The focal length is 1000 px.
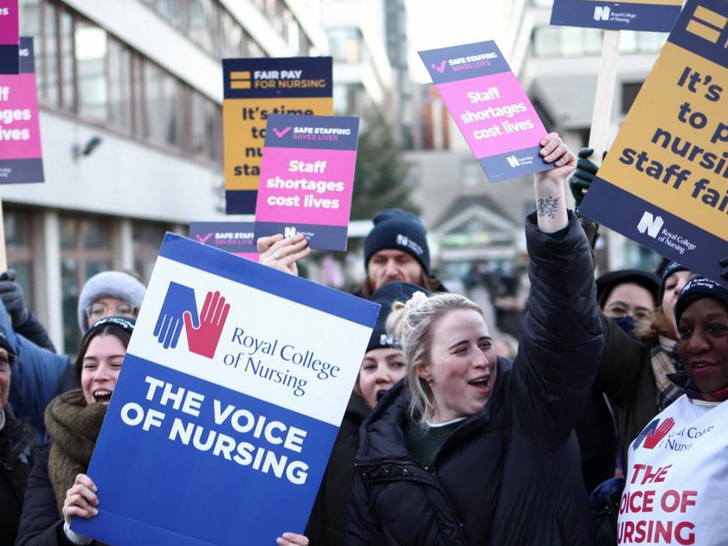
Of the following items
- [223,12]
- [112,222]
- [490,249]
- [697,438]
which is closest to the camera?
[697,438]

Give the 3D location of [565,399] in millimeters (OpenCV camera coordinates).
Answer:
(609, 381, 3043)

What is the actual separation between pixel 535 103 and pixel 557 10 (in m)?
39.2

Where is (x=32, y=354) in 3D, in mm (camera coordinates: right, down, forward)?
(-1662, 408, 4997)

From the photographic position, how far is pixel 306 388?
313 cm

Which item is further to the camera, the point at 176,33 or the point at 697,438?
the point at 176,33

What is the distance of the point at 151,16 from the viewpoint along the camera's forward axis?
21.6 m

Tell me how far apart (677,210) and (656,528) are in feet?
3.17

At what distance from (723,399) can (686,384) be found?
163 millimetres

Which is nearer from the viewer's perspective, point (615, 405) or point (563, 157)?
point (563, 157)

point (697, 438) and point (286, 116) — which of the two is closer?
point (697, 438)

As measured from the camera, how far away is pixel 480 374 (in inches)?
129

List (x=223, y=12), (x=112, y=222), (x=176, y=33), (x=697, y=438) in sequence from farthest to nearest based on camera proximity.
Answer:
(x=223, y=12)
(x=176, y=33)
(x=112, y=222)
(x=697, y=438)

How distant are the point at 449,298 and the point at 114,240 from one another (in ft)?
57.5

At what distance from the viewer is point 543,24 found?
40282mm

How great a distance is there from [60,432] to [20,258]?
40.0 ft

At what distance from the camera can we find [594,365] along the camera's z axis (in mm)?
3087

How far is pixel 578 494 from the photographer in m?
3.11

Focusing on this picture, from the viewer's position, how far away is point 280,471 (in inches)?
121

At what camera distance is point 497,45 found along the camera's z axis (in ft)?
12.1

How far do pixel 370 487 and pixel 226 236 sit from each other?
295 centimetres

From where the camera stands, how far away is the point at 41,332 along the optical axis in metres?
5.77

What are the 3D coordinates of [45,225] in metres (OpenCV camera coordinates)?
(-5.00, -0.75, 15.63)
